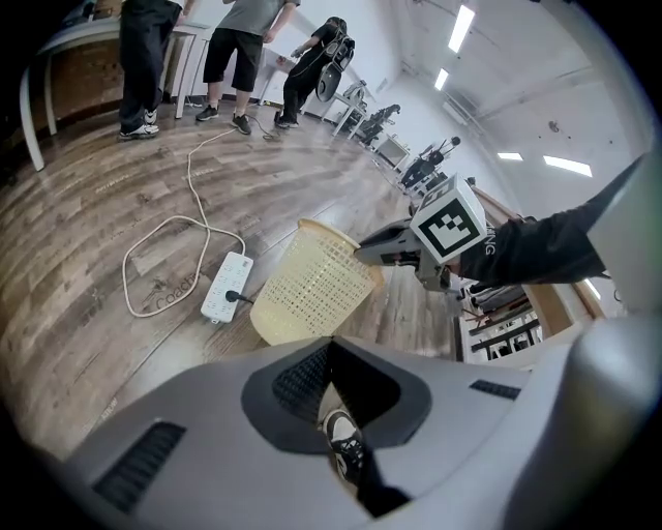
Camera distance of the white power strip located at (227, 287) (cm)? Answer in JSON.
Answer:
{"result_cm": 41.0}
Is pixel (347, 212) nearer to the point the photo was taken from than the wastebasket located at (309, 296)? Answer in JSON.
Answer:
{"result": false}
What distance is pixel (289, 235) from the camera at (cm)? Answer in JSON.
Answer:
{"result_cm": 68.7}
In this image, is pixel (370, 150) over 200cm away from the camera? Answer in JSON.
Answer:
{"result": true}
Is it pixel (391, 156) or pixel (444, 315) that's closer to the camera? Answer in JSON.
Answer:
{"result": "pixel (444, 315)"}
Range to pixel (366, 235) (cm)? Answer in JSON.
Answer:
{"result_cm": 106.7}
